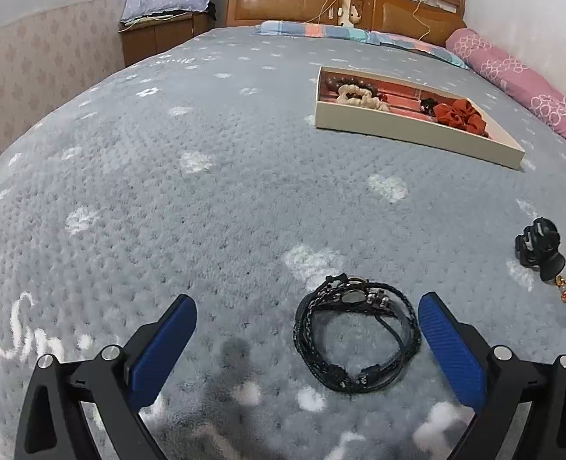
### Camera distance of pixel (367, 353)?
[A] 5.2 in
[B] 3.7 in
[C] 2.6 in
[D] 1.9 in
A

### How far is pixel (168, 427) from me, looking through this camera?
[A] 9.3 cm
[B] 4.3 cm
A

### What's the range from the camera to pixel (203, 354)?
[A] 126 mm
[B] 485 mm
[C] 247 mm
A

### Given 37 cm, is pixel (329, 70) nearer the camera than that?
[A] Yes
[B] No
B

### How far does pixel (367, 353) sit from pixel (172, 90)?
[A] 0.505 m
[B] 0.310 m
A

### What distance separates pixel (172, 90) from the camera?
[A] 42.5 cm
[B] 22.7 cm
A

